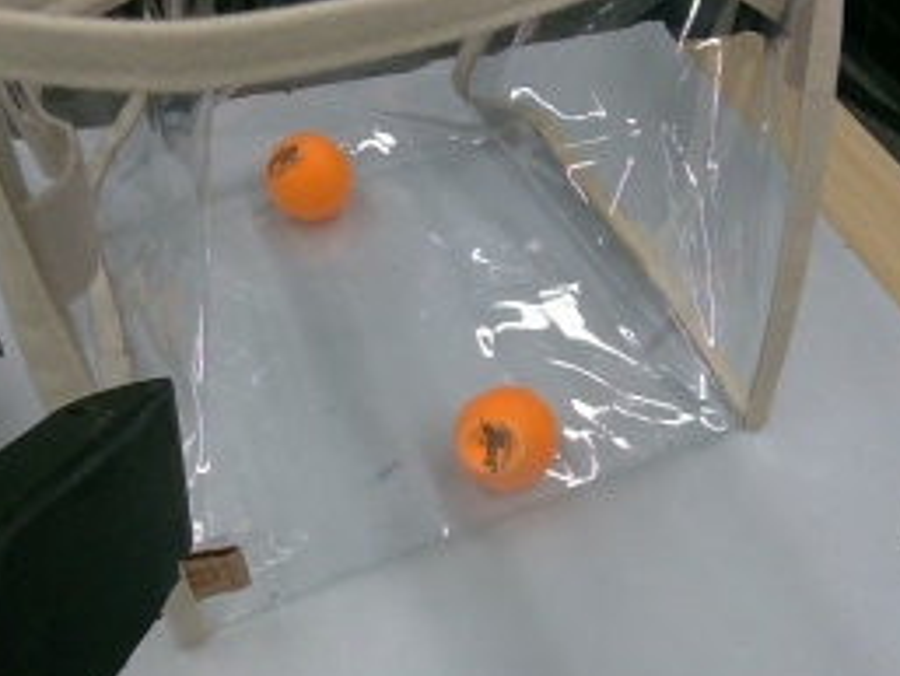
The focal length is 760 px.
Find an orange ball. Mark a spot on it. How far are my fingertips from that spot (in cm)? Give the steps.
Where the fingertips would meet: at (549, 403), depth ≈ 11.2 cm
Orange ball: at (509, 422), depth ≈ 28.0 cm
Ahead = object depth - fingertip depth = 28.0 - 11.2 = 16.8 cm
Right of the fingertips ≈ -0.1 cm
Down from the fingertips ≈ 1.6 cm
Straight-line distance = √(ahead² + right² + down²) = √(16.8² + (-0.1)² + 1.6²) = 16.9 cm
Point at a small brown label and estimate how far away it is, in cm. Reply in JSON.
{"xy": [215, 569], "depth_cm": 23.4}
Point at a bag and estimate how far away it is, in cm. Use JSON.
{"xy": [509, 320], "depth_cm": 35.3}
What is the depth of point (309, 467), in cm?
30.5
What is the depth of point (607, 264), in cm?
37.7
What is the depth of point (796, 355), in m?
0.355
